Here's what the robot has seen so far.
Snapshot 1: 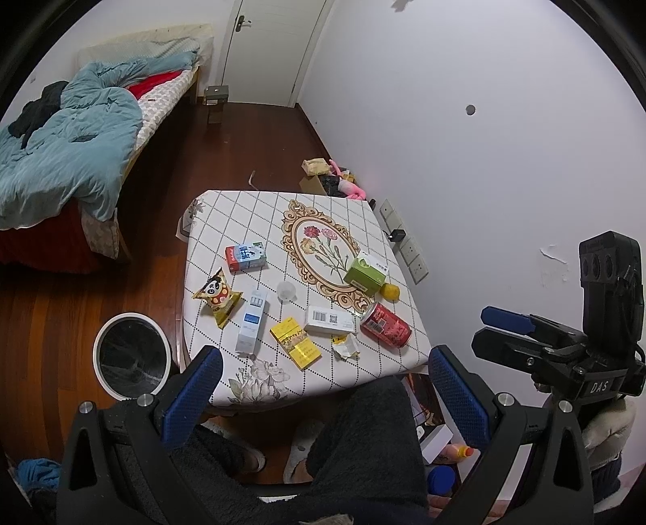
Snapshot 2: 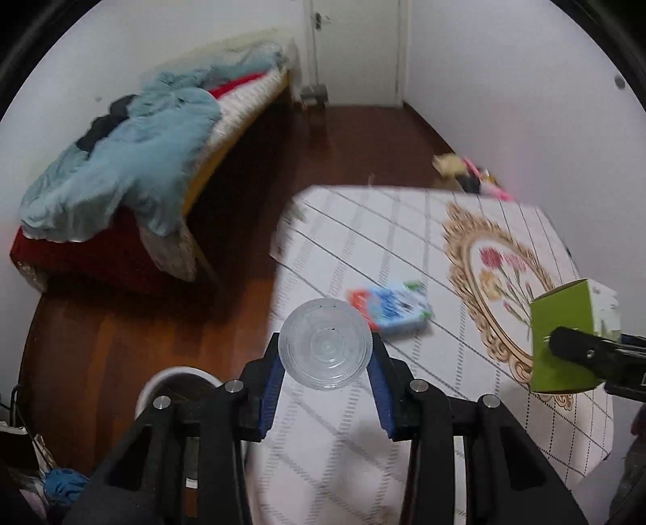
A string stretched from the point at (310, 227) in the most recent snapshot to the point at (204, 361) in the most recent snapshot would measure 58.0cm.
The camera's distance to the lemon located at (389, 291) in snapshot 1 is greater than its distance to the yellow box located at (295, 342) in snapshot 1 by 13.9cm.
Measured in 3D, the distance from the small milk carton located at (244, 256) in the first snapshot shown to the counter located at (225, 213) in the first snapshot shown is 17.8cm.
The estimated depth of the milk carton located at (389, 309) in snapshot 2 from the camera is 25.6cm.
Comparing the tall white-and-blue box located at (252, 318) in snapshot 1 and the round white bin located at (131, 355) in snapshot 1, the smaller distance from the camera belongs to the tall white-and-blue box.
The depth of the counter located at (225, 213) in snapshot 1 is 60.9cm.
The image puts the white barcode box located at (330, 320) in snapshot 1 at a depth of 49.5cm.
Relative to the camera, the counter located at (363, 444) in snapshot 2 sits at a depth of 20.2cm.
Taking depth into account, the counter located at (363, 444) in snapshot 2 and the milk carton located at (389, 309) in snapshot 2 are 14.6cm apart.
